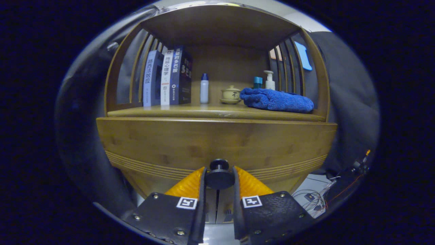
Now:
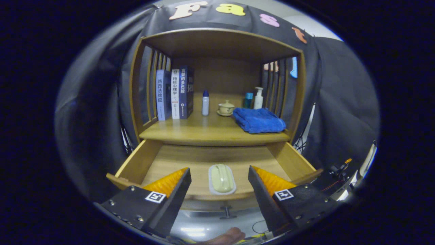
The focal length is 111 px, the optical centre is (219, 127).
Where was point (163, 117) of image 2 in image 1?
[149, 101]
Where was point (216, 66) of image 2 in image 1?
[217, 53]
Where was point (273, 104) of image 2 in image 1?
[289, 89]
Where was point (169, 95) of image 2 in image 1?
[159, 77]
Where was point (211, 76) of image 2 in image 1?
[212, 63]
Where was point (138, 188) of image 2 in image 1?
on the gripper
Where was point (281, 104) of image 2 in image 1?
[299, 82]
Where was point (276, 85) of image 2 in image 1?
[287, 65]
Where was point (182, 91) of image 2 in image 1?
[174, 70]
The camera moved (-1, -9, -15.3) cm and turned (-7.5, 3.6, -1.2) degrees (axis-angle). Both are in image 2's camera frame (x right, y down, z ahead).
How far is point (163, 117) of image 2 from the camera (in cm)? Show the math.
Same point in image 1: (149, 101)
Lens distortion: too large to triangulate
Depth: about 43.0 cm
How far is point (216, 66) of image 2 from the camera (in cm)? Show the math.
Same point in image 1: (217, 53)
Lens distortion: too large to triangulate
Depth: about 53.0 cm
